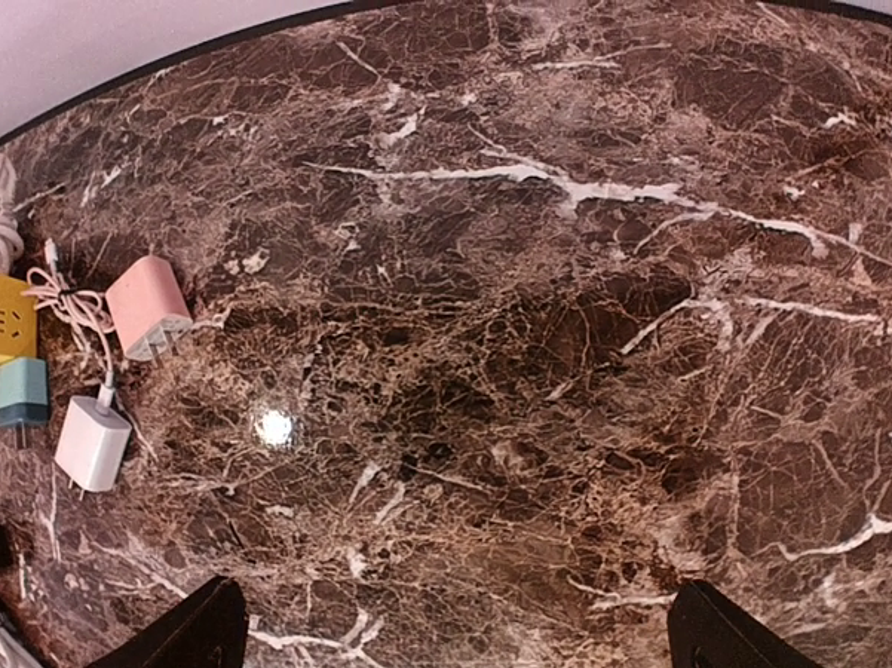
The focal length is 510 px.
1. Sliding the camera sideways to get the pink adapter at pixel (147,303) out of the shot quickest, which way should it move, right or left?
Right.
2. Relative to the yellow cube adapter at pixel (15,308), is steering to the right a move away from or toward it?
Away from.
